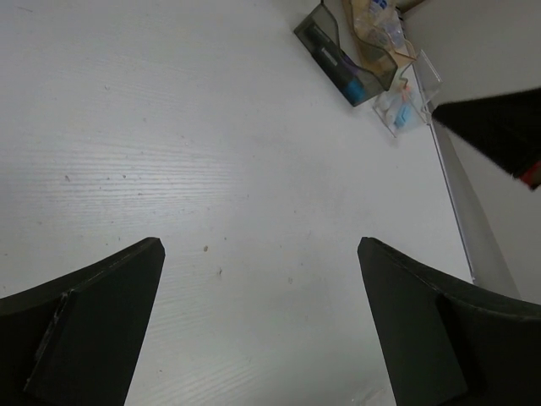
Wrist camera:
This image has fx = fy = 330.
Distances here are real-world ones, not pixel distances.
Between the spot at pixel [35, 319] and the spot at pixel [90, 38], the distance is thirty-one centimetres.
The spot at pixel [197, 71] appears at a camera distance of thirty-six centimetres.
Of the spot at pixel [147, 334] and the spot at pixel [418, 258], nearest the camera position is the spot at pixel [147, 334].
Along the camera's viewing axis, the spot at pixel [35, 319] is seven centimetres out.
